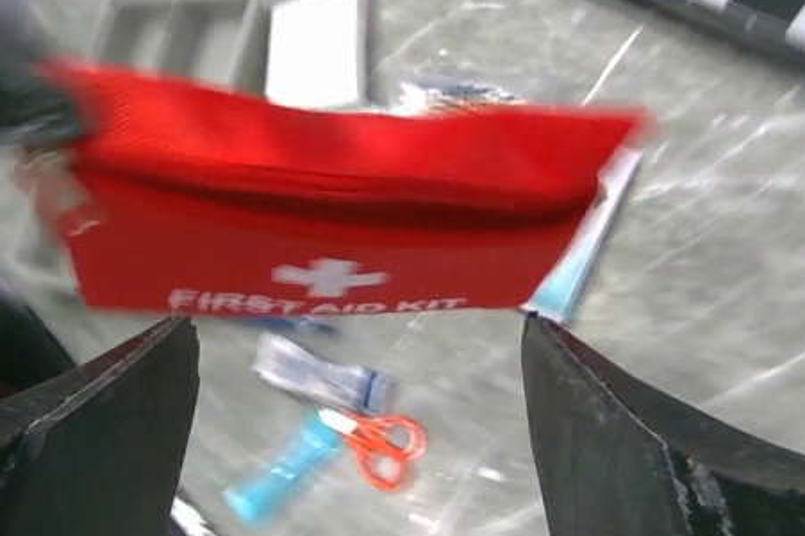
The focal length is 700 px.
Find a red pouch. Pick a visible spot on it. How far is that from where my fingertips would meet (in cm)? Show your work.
Where the fingertips would meet: pixel (359, 332), depth ≈ 14.9 cm
Red pouch: pixel (218, 202), depth ≈ 19.9 cm
Ahead = object depth - fingertip depth = 19.9 - 14.9 = 5.0 cm
Right of the fingertips ≈ -4.2 cm
Down from the fingertips ≈ -3.0 cm
Straight-line distance = sqrt(ahead^2 + right^2 + down^2) = sqrt(5.0^2 + (-4.2)^2 + (-3.0)^2) = 7.2 cm
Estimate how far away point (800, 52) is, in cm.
35.6
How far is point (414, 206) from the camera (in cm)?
20.1
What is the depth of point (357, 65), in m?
0.46
